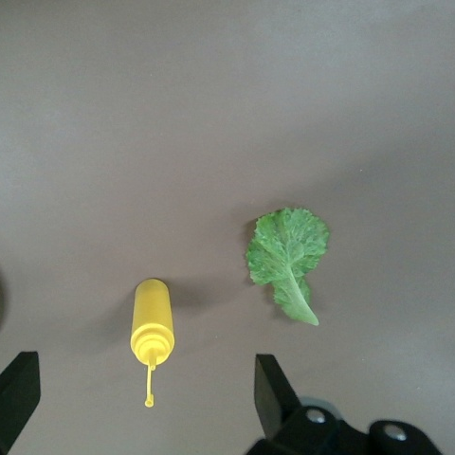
Question: Is the gap between the fingertips and the yellow squeeze bottle smaller than 10 centimeters?
a) Yes b) No
Answer: b) No

Question: whats the distance to the green lettuce leaf from the gripper fingers
a) 37.5 centimeters b) 384.7 centimeters c) 177.1 centimeters d) 81.5 centimeters
Answer: a) 37.5 centimeters

